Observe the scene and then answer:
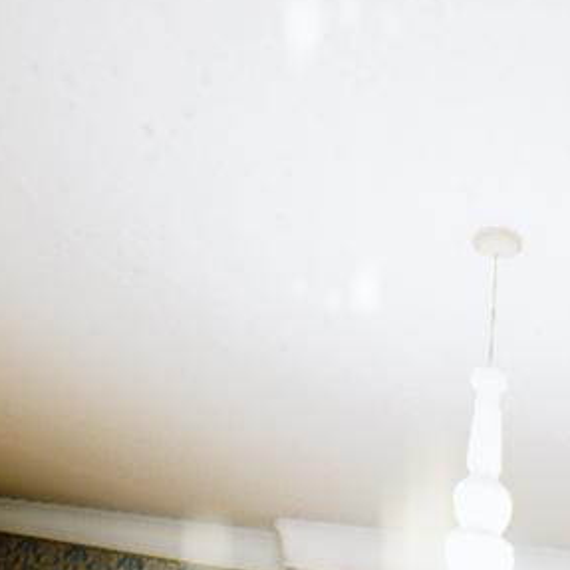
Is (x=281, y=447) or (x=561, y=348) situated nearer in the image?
(x=561, y=348)

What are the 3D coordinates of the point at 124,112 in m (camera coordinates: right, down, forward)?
(-0.32, -0.36, 1.29)

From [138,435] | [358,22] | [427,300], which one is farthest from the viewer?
[138,435]

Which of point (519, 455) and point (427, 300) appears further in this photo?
point (519, 455)

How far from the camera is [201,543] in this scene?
4.62m

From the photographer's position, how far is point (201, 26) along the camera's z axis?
104 centimetres

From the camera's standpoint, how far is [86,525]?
522cm

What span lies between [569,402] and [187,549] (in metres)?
3.43

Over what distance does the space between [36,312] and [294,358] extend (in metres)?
0.91

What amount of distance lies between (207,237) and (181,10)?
2.21 ft

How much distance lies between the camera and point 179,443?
10.6 ft

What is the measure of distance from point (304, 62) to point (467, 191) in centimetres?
42

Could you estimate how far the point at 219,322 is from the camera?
201cm

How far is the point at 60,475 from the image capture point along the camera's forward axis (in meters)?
4.51

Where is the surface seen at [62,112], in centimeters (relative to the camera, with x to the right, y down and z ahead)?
(-46, -37, 134)

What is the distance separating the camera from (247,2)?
974 millimetres

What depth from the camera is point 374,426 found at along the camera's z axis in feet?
7.88

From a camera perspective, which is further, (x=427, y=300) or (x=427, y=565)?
(x=427, y=565)

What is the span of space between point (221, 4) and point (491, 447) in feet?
2.81

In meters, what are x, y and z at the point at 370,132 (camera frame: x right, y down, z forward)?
(0.16, -0.29, 1.15)

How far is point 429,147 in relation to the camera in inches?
45.0

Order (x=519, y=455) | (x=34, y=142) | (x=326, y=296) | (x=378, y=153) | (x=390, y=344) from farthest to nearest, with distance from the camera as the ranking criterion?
(x=519, y=455) > (x=390, y=344) > (x=326, y=296) > (x=34, y=142) > (x=378, y=153)

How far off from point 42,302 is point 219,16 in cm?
146
